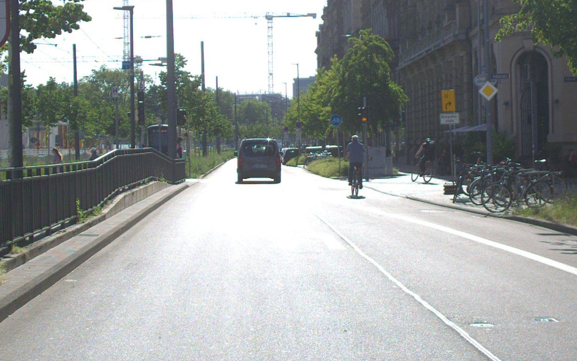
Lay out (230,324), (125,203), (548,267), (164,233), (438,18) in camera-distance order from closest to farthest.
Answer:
(230,324), (548,267), (164,233), (125,203), (438,18)

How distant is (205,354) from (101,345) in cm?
84

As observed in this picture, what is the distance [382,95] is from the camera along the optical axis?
64.5m

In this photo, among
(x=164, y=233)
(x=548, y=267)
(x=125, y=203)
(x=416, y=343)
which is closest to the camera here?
(x=416, y=343)

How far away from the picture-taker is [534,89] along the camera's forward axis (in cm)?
5148

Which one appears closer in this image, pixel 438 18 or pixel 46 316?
pixel 46 316

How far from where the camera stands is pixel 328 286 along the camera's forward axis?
14.1 metres

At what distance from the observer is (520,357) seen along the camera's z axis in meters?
9.40

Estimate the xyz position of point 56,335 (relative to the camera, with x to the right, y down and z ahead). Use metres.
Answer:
(-1.87, 1.24, 10.29)

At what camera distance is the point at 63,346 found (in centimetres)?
962

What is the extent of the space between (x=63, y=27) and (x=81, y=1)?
2.19ft

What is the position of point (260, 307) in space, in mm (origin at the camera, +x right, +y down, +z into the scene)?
(-263, 1193, 12125)

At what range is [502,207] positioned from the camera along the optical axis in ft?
95.8

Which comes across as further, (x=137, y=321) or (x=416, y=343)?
(x=137, y=321)

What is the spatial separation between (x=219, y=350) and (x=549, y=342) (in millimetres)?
2641

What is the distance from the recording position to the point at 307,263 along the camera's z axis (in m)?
16.4

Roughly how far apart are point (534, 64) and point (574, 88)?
89.6 inches

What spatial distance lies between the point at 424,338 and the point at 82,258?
21.2 feet

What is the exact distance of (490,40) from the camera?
54.8 m

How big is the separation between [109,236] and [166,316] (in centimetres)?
786

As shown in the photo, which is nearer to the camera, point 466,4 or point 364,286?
point 364,286

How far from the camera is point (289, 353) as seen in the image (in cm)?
946

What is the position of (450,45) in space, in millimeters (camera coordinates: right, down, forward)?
(8133, -6710, 64334)
